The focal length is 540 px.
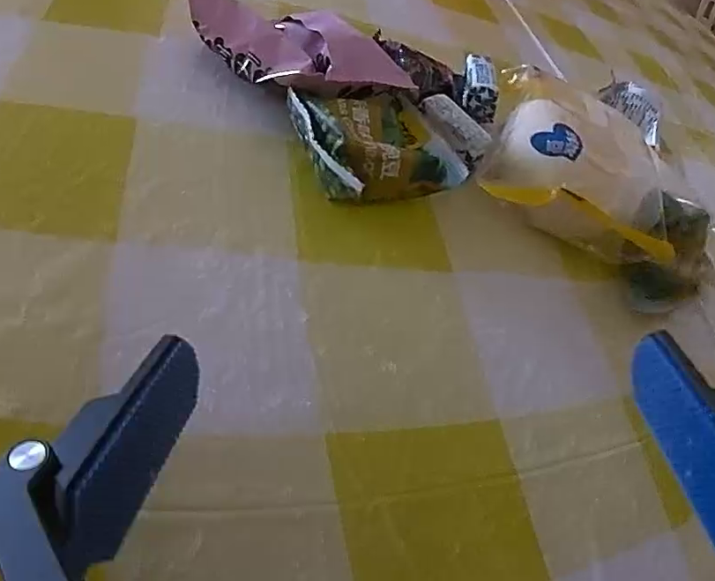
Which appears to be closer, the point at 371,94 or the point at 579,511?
the point at 579,511

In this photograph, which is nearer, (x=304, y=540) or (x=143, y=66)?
(x=304, y=540)

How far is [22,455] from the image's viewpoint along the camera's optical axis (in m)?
0.07

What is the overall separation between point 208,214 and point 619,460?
16.2 cm

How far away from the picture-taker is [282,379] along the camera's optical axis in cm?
14.8

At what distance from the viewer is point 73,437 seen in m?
0.08

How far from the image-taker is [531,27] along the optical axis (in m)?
0.37

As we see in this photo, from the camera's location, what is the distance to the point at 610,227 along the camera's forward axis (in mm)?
199

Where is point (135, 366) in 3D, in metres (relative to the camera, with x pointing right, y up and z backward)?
(-0.058, -0.022, -0.134)

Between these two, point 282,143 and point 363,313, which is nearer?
point 363,313

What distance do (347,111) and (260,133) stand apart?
35mm

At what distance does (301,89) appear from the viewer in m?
0.19

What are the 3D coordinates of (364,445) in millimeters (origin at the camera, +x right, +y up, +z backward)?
(1, -43, -145)

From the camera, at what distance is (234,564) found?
0.380 feet

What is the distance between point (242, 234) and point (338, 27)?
98mm

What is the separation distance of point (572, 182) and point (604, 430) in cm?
9.6

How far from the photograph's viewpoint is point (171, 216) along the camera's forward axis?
16.4 cm

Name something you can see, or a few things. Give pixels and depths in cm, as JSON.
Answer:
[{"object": "blue heart sticker", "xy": [555, 140], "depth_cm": 19.2}, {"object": "green printed pouch", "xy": [370, 152], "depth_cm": 18.4}, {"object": "crumpled mauve foil wrapper", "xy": [278, 45], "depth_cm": 19.4}]
